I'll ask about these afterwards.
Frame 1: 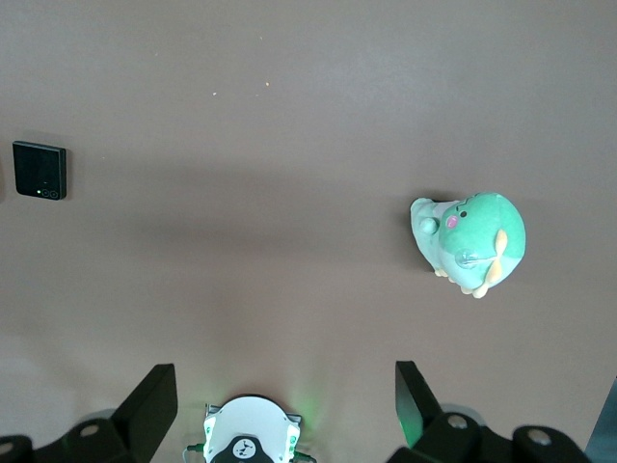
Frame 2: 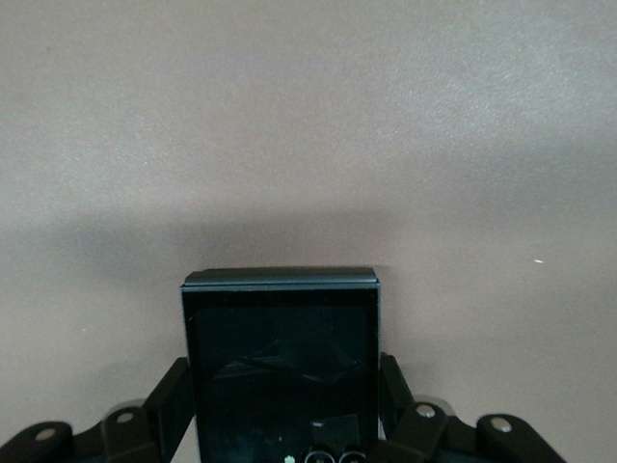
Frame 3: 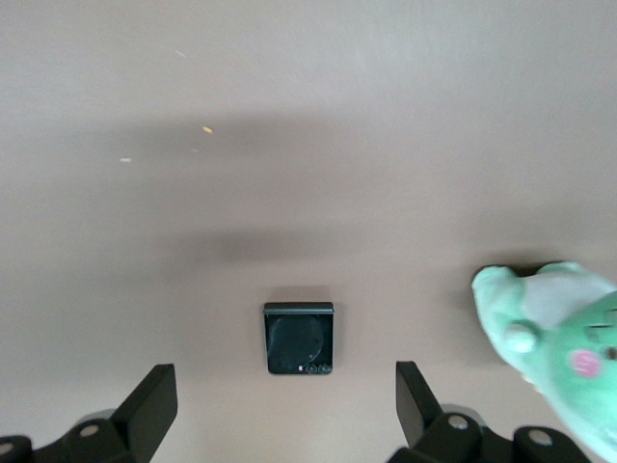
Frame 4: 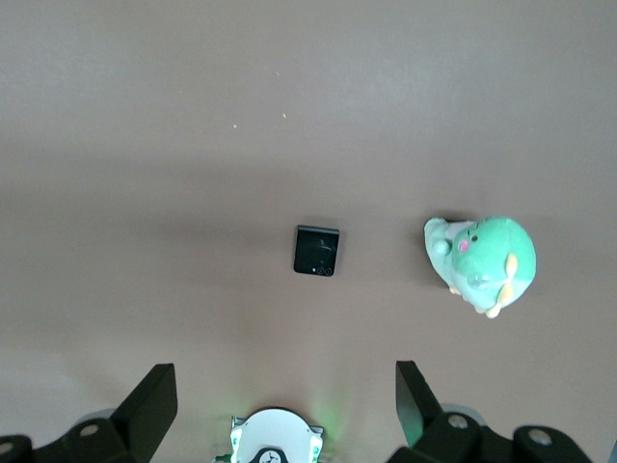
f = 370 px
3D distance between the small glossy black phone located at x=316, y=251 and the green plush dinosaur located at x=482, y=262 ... 26.7 centimeters
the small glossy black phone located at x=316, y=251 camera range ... 63.6 centimeters
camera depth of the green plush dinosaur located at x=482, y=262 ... 46.4 centimeters
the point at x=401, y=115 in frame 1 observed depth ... 56.1 centimeters
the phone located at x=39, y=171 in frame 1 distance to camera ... 58.3 centimeters
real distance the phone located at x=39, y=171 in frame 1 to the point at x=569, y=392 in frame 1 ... 101.5 centimeters
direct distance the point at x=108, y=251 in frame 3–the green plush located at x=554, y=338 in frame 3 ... 38.6 centimeters
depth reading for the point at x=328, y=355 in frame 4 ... 71.2 centimeters
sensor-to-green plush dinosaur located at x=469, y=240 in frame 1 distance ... 44.4 centimeters
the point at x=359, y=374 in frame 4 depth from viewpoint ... 72.1 centimeters
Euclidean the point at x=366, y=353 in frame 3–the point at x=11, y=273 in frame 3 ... 37.4 centimeters
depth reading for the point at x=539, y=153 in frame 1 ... 57.4 centimeters
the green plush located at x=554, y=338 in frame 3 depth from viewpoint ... 25.9 centimeters
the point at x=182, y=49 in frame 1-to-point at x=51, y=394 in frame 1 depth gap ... 19.5 centimeters
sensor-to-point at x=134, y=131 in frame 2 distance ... 14.3 centimeters
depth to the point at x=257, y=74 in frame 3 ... 30.1 centimeters
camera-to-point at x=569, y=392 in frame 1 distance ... 70.7 centimeters
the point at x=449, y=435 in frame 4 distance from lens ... 9.8 centimeters
